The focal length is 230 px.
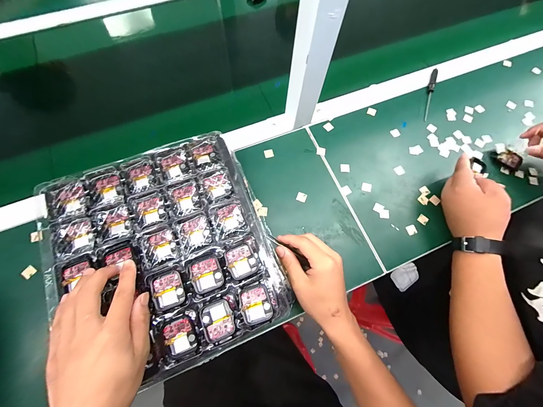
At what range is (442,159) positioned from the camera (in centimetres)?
44.5

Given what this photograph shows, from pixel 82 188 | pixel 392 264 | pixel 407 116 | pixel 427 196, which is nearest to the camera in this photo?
pixel 82 188

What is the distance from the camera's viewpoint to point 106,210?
32.4cm

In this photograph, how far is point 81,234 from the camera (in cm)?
31.6

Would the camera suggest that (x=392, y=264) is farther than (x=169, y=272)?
Yes

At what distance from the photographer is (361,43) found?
170.0 cm

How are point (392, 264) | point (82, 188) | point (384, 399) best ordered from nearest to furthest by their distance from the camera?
point (384, 399) < point (82, 188) < point (392, 264)

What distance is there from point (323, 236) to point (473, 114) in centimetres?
41.9

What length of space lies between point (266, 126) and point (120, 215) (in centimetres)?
28.5

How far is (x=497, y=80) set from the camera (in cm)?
51.6

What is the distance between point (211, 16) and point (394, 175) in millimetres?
647

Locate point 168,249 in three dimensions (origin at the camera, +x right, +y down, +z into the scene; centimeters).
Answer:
(-14.0, 6.3, 31.6)

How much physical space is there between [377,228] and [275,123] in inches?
10.56

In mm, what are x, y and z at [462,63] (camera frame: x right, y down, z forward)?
(435, -318, 528)

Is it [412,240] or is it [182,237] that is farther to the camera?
[412,240]

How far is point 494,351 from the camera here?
29.6 centimetres

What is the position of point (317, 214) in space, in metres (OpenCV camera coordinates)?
(0.080, 0.019, 0.400)

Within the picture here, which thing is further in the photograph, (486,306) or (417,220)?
(417,220)

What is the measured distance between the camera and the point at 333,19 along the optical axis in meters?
0.272

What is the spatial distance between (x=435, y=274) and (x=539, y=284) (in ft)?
0.618

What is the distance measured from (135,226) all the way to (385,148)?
1.476ft

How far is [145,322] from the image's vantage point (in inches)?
10.28

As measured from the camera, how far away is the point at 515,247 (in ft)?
1.178
